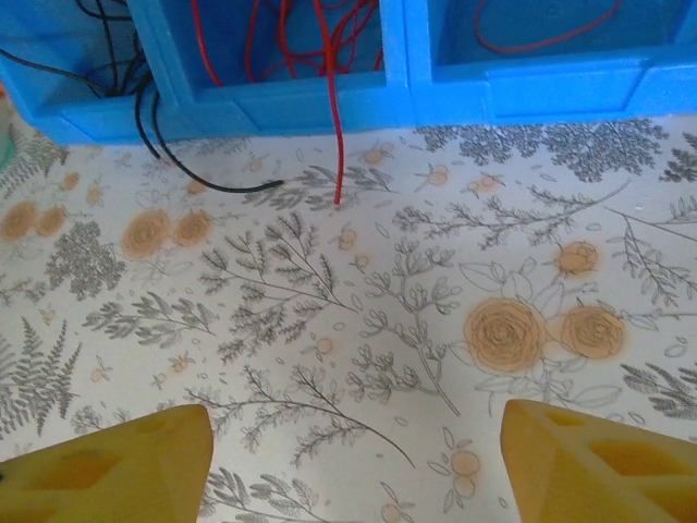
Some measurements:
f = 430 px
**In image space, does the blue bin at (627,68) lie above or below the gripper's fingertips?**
Above

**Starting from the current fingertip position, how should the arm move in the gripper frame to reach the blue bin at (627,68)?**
Right 0.130 meters, up 0.070 meters and forward 0.147 meters

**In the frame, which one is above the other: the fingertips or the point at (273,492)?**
The fingertips

